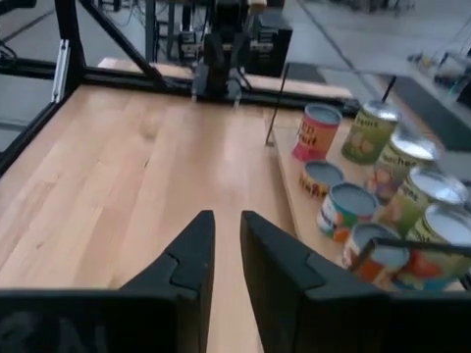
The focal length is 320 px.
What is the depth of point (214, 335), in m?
0.366
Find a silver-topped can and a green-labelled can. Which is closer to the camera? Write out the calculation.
Silver-topped can: at (410, 151), depth ≈ 45.0 cm
Green-labelled can: at (378, 118), depth ≈ 52.3 cm
Depths: 45.0 < 52.3
Closer to the camera: silver-topped can
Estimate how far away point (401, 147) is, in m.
0.455
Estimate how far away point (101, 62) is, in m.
0.918
